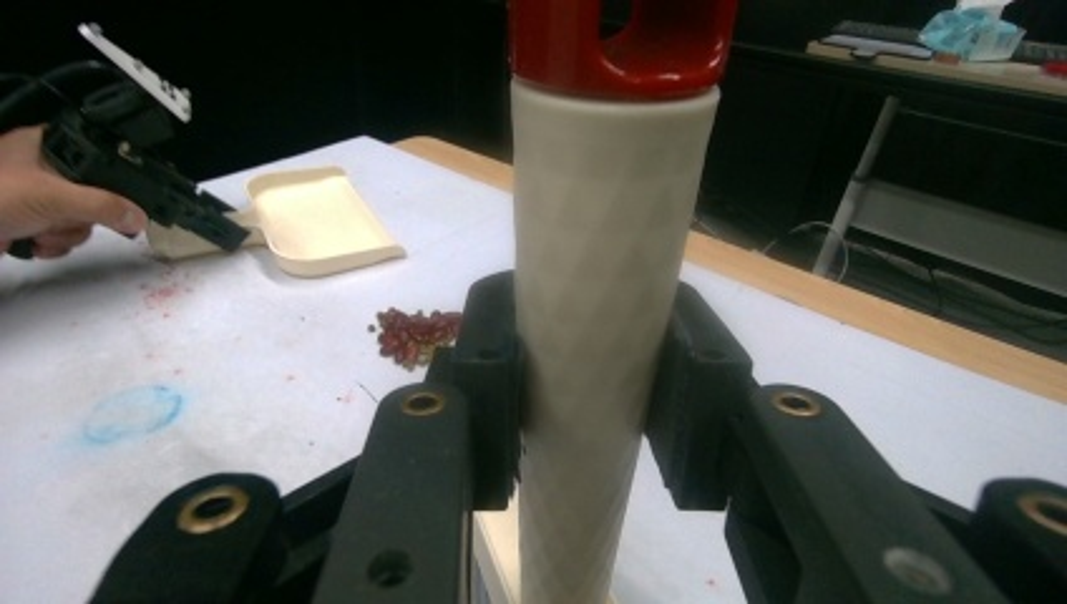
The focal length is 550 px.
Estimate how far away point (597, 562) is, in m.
0.11
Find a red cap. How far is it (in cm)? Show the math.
Location: (660, 59)
Edges: (512, 49), (728, 49)
Size in pixels = 728 - 512 = 216 px
Physical size: about 2.5 cm
Depth = focal length * physical size / size in pixels = 550 * 2.5 / 216 = 6.4 cm
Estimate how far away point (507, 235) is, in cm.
51.6
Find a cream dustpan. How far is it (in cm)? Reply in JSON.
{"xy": [308, 220], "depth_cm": 50.9}
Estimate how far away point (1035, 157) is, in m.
1.26
